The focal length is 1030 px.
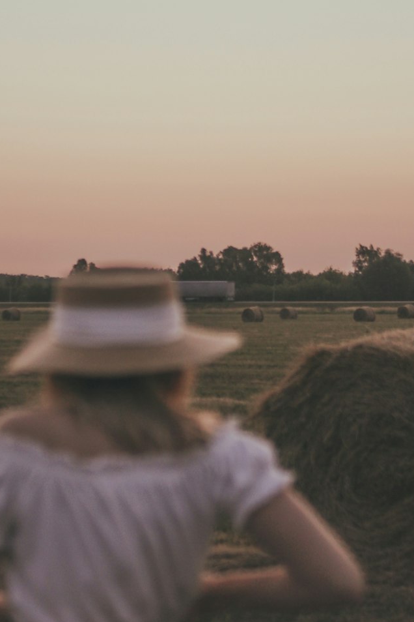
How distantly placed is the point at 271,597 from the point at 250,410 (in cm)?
727

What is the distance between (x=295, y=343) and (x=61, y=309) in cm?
2849

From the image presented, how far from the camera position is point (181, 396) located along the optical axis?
6.10 ft

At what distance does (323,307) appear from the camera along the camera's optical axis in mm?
77093

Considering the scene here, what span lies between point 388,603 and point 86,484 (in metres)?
5.17

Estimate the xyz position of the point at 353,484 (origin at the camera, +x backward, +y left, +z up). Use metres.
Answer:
(-8.32, -1.18, -1.40)

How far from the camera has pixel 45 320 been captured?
52.6 meters

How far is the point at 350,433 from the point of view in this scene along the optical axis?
27.7ft

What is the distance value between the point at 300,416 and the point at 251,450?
22.9 feet

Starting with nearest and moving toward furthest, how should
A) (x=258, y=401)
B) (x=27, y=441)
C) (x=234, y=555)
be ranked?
(x=27, y=441)
(x=234, y=555)
(x=258, y=401)

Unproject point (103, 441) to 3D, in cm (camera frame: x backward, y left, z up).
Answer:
(-173, 17, -22)

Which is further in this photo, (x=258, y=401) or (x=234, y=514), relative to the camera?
(x=258, y=401)

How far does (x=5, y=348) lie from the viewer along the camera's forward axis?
29015 mm

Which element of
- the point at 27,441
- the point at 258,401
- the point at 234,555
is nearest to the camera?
the point at 27,441

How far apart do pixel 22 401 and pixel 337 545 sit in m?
14.5

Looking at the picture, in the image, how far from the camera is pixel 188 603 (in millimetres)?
1907

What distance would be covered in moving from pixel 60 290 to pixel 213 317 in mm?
56876

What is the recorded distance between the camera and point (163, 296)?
1840 millimetres

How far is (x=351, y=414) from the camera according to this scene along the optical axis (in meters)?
8.46

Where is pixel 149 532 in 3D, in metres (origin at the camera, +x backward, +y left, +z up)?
(-1.76, 0.10, -0.38)

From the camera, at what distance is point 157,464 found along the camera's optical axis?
1736mm

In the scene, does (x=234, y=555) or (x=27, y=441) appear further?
(x=234, y=555)

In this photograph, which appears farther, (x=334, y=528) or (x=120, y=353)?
(x=334, y=528)
